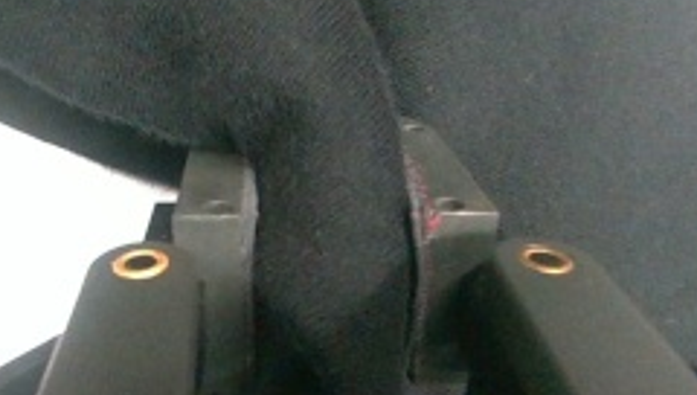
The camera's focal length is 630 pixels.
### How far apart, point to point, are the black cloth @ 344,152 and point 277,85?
I get 0.013 m.

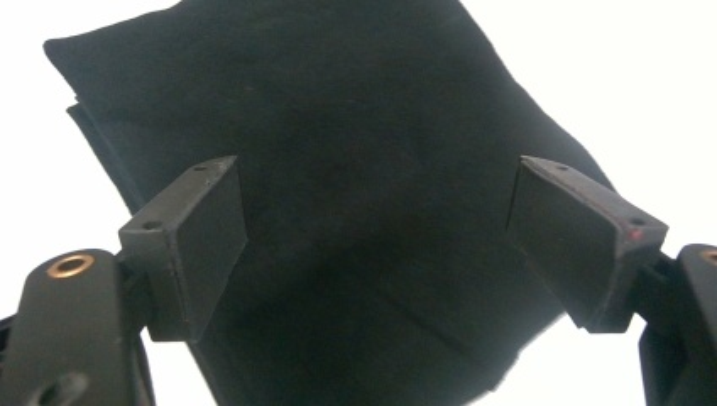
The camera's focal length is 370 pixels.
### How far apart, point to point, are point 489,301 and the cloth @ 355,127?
I get 0.081 m.

